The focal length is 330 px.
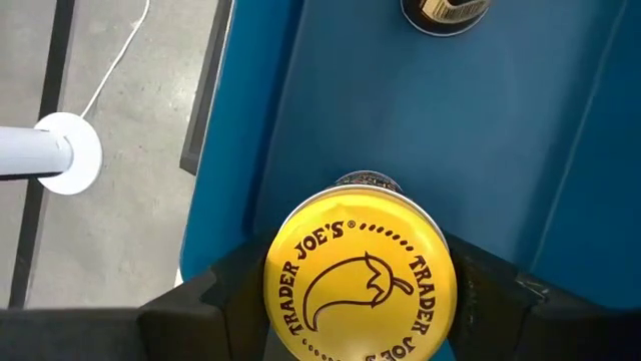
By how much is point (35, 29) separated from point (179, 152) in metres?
0.705

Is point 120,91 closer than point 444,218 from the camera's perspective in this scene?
No

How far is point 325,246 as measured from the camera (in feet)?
0.249

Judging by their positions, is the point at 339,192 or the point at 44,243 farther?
the point at 44,243

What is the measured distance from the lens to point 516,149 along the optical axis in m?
0.182

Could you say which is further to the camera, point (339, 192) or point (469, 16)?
point (469, 16)

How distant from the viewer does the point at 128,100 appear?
43.97 inches

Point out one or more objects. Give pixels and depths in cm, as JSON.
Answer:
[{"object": "yellow-lidded spice jar", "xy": [362, 281], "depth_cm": 7.6}, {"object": "yellow lid", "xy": [299, 250], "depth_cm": 7.7}]

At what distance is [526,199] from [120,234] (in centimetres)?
131.2

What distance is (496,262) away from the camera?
7.8 cm

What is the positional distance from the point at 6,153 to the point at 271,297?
1264mm

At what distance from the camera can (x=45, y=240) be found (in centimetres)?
122.0

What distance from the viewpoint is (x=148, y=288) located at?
46.25 inches

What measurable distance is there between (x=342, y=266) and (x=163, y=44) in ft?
4.063

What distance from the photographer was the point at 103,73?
112.3cm

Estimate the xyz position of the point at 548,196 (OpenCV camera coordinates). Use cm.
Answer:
(12.7, 0.7, 18.2)

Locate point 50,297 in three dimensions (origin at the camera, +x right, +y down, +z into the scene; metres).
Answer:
(-1.054, 0.439, 1.241)

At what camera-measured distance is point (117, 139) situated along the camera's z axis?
1136mm
